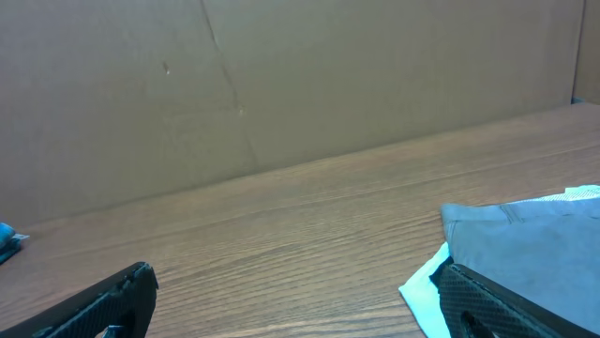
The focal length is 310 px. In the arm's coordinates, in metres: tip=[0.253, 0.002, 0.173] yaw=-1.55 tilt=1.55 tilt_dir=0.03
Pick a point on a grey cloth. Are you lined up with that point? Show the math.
Grey cloth: at (526, 242)
Going straight down, the gripper lands: below the picture
Error right in the picture ≈ 0.199 m
Error up in the picture ≈ 0.178 m
Picture right, in the arm's axes = (cos(yaw), sin(yaw)) = (cos(-1.55), sin(-1.55)) = (0.021, -1.000)
Picture up, in the arm's axes = (-sin(yaw), cos(yaw)) = (1.000, 0.021)
Move = error right × picture right + error up × picture up = 0.199 × (0.021, -1.000) + 0.178 × (1.000, 0.021) = (0.182, -0.195) m
Goal = tip + move = (0.253, 0.002) + (0.182, -0.195) = (0.435, -0.193) m
Length of the move = √(0.182² + (-0.195)²) = 0.267 m
Lined up (within 0.02 m)? 0.267 ≥ 0.02, so no
